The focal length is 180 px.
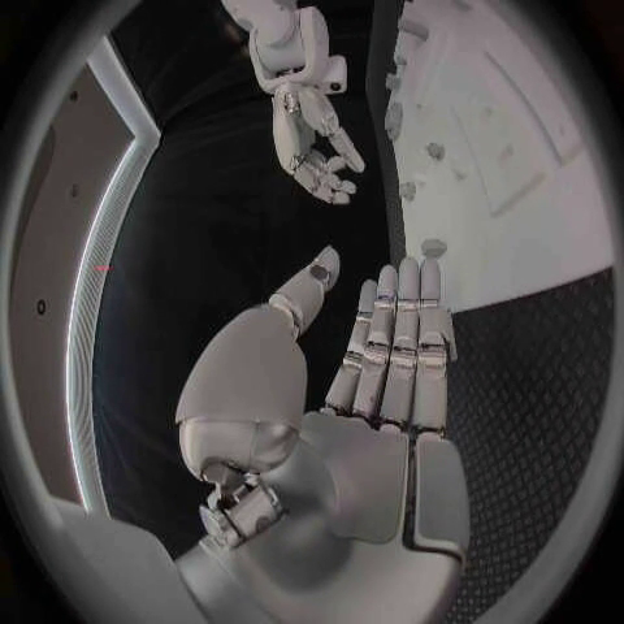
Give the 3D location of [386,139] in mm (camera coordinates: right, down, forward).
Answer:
(169, -323, 318)

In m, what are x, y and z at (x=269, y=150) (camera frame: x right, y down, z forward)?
(-0.233, -0.676, 0.757)

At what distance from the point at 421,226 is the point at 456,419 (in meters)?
0.190

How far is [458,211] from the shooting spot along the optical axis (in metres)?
0.126

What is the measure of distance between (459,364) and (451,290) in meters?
0.059

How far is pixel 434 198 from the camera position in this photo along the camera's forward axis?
164 millimetres

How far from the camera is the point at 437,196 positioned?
15.8cm

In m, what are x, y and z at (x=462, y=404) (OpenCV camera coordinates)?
(0.140, 0.070, 0.124)

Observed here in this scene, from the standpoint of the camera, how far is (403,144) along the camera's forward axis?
22.8 centimetres

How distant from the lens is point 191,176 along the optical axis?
0.783 metres

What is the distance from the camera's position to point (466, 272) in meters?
0.123

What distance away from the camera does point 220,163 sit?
2.561 feet

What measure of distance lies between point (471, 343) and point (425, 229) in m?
0.128

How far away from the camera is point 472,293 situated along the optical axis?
116 millimetres

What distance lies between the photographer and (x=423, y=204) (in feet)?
0.627
